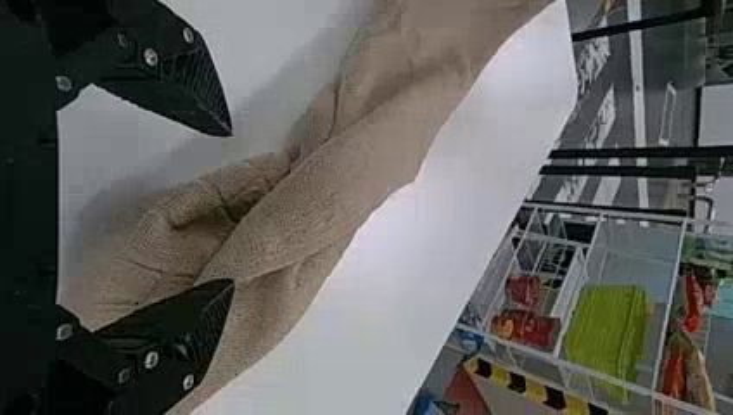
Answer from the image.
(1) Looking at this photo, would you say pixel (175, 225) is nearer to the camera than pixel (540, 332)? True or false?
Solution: True.
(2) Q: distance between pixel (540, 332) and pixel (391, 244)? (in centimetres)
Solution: 132.3 cm.
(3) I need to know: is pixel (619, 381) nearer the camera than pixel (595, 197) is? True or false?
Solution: True.
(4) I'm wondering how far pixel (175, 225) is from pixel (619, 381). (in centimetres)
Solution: 135.7 cm.
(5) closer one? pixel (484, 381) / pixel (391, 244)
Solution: Pixel (391, 244).
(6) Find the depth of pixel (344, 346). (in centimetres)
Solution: 34.8 cm.
